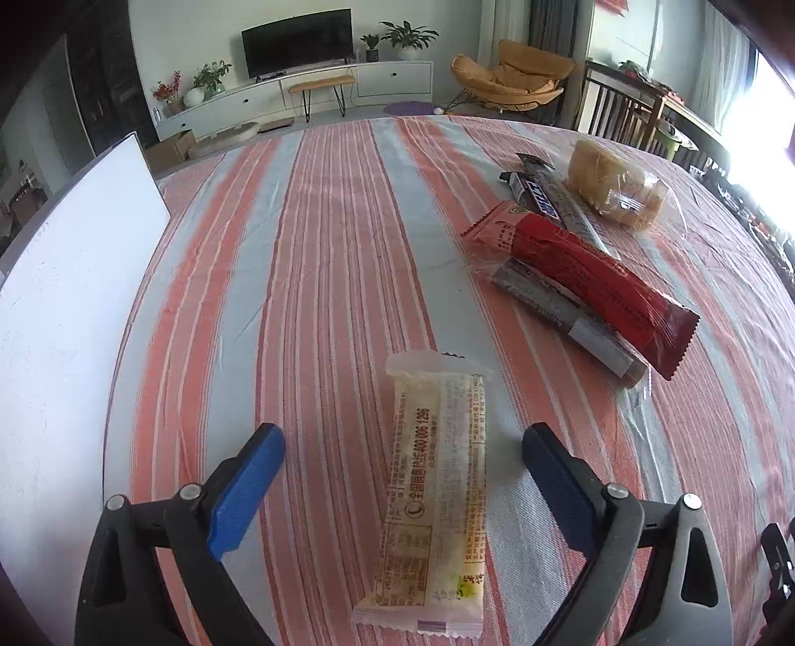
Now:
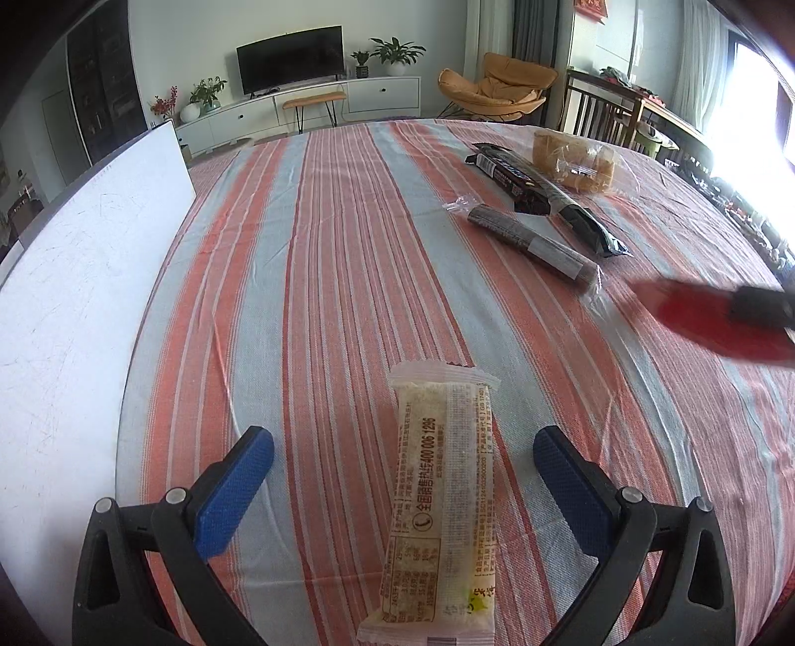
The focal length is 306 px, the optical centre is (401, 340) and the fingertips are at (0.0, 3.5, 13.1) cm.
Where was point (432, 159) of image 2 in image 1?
[446, 174]
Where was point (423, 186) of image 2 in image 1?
[433, 218]
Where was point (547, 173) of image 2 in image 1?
[587, 200]
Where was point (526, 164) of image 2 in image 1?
[562, 186]
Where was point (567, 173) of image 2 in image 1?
[616, 206]
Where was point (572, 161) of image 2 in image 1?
[625, 193]
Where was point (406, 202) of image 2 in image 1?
[411, 246]
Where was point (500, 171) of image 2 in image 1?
[527, 197]
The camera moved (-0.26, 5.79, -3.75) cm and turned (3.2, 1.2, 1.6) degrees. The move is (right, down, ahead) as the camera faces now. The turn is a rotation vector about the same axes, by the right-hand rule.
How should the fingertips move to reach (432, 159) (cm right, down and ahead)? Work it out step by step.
In image 1: (446, 174)
Lens distortion: too large to triangulate
Depth by eye ≈ 26.8 cm
Right of the camera ≈ 3.1 cm
Down from the camera ≈ -18.2 cm
Offset = (right, down, depth) - fingertips = (3.1, -18.2, 26.8) - (0.0, 3.5, 13.1) = (3.1, -21.7, 13.7) cm
Between the fingers? no
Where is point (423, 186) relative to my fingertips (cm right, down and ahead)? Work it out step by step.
In image 1: (433, 218)
Lens distortion: too large to triangulate
Depth by eye ≈ 22.9 cm
Right of the camera ≈ 1.8 cm
Down from the camera ≈ -12.7 cm
Offset = (right, down, depth) - fingertips = (1.8, -12.7, 22.9) - (0.0, 3.5, 13.1) = (1.8, -16.2, 9.8) cm
Between the fingers? no
